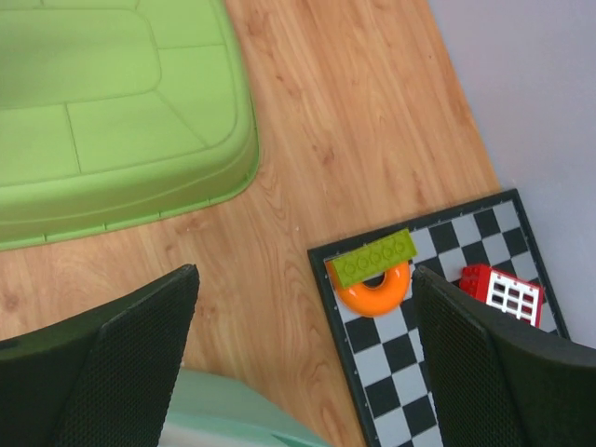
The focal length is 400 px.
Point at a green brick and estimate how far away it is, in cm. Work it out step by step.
Pixel: (371, 260)
Edges: (368, 244), (380, 272)
Apparent size = √((380 - 368)² + (272 - 244)²) = 30 px
Actual size ≈ 3.3 cm
Distance from the camera = focal length × actual size / apparent size = 400 × 3.3 / 30 = 44.0 cm
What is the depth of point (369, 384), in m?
0.430
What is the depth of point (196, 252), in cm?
41.8
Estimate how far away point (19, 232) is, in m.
0.350
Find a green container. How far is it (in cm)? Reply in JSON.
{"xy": [94, 129], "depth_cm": 33.6}
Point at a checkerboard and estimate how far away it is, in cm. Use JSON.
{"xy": [475, 233], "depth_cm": 51.2}
